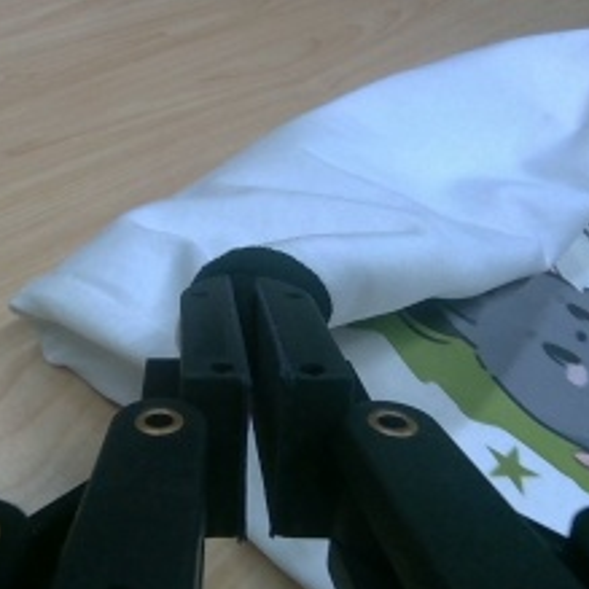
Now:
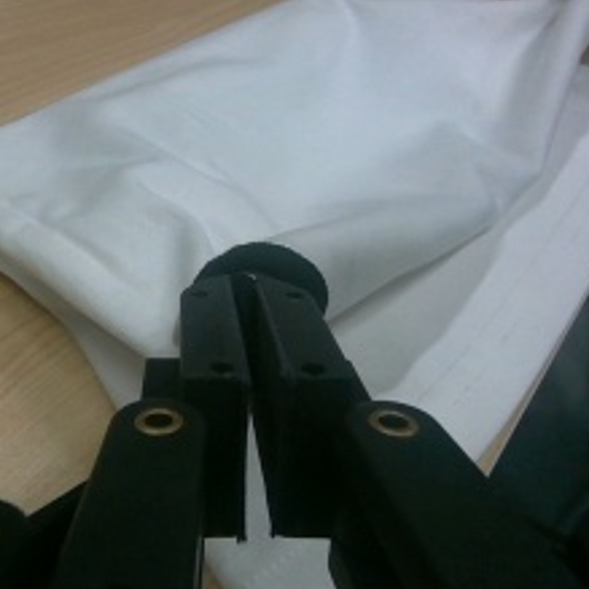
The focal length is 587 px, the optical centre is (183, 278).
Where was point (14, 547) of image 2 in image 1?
on the gripper
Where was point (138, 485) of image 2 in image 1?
on the gripper
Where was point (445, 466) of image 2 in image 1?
on the gripper
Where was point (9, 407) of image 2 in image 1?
out of view
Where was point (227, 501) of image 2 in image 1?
on the gripper
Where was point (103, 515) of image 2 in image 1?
on the gripper
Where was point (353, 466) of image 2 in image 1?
on the gripper
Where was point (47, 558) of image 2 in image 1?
on the gripper
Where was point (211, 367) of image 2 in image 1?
on the gripper
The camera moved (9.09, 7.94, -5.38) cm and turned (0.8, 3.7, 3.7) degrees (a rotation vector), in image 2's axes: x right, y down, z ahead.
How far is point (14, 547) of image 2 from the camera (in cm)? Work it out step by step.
Same point in image 1: it moves with the camera, so can't triangulate
Depth ≈ 5.4 cm
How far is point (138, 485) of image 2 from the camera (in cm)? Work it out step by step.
Same point in image 1: it moves with the camera, so can't triangulate
Depth ≈ 5.8 cm
